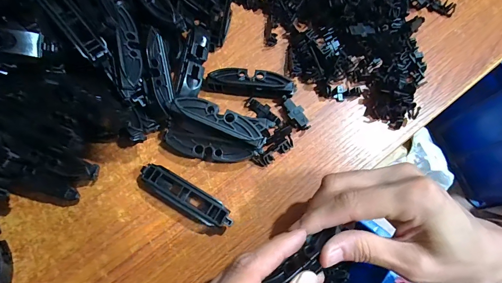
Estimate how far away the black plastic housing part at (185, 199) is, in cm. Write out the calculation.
Edges: (140, 169), (231, 225)
Physical size ≈ 8.4 cm
Apparent size = √((231 - 140)² + (225 - 169)²) = 107 px
Focal length ≈ 310 px
Depth = focal length · physical size / apparent size = 310 · 8.4 / 107 = 24.3 cm
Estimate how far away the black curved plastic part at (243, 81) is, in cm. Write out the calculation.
Edges: (205, 78), (296, 87)
Physical size ≈ 8.1 cm
Apparent size = √((296 - 205)² + (87 - 78)²) = 91 px
Depth = focal length · physical size / apparent size = 310 · 8.1 / 91 = 27.6 cm
